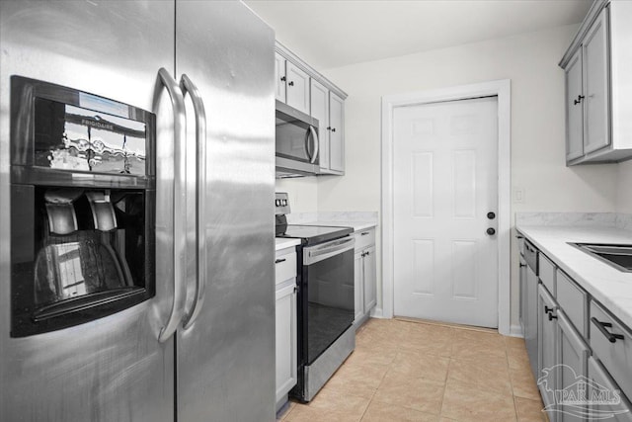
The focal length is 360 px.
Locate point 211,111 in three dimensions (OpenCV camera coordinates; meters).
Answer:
(-0.30, -0.29, 1.03)

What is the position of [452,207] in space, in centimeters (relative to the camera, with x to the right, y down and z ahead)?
(125, -4, 327)

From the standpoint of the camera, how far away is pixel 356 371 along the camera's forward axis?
7.76 feet

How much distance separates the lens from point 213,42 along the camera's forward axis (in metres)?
1.04

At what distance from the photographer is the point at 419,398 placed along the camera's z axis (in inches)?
80.1

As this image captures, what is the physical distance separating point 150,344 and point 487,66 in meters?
3.28

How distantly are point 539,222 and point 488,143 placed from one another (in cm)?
79

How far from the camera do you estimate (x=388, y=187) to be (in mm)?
3434

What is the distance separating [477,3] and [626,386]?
99.2 inches

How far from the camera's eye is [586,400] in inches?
43.1

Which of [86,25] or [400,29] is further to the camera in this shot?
[400,29]

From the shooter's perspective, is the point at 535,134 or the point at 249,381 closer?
the point at 249,381

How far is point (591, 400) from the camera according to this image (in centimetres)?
105

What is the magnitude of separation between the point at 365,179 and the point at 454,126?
94 cm

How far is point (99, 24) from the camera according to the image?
74 centimetres

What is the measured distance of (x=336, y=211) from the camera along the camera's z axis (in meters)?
3.66

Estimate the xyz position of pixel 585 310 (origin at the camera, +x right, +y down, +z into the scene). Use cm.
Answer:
(84, 31, 111)

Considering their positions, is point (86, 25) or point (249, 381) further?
point (249, 381)

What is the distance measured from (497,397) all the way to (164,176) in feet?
7.06

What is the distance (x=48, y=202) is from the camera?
0.68 metres

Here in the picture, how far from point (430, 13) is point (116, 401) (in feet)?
9.46

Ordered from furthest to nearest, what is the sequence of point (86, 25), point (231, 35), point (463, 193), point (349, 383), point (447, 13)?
point (463, 193), point (447, 13), point (349, 383), point (231, 35), point (86, 25)

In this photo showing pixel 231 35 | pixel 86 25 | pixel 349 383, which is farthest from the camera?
pixel 349 383
